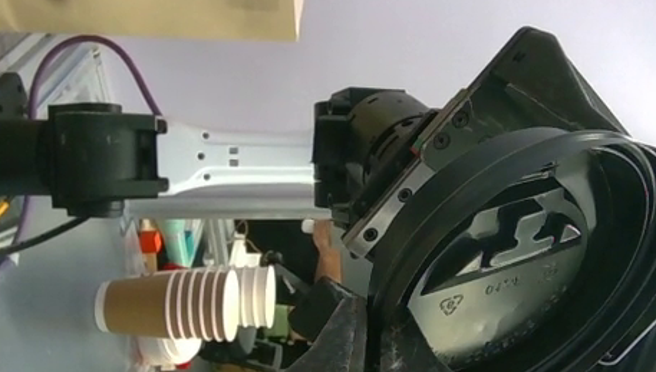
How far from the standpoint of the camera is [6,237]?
1.894 feet

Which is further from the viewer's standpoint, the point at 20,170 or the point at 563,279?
the point at 20,170

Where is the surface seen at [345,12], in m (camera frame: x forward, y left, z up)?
(0.774, -0.023, 0.211)

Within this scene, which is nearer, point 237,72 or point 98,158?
point 98,158

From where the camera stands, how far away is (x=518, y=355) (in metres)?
0.171

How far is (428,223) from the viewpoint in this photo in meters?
0.130

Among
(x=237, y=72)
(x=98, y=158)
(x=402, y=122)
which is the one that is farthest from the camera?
(x=237, y=72)

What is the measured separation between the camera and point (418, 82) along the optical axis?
2.677ft

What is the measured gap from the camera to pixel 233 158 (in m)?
0.549

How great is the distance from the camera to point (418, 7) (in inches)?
30.17

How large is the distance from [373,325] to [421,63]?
2.335 ft

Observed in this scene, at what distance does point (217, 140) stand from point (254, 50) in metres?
0.293

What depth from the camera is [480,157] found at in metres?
0.134

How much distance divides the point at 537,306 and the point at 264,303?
653 millimetres

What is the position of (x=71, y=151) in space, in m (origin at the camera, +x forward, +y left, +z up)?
(0.486, 0.192, 0.025)

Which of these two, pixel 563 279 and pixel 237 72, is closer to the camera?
pixel 563 279

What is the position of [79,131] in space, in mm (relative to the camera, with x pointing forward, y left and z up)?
(485, 185, 40)

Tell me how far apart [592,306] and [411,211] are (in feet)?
0.233

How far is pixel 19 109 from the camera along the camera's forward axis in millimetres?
599

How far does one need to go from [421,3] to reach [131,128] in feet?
1.361

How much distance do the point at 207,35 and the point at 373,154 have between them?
0.249m

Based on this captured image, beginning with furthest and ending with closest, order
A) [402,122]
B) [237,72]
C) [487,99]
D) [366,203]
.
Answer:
1. [237,72]
2. [402,122]
3. [366,203]
4. [487,99]

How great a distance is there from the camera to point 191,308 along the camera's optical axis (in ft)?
2.513
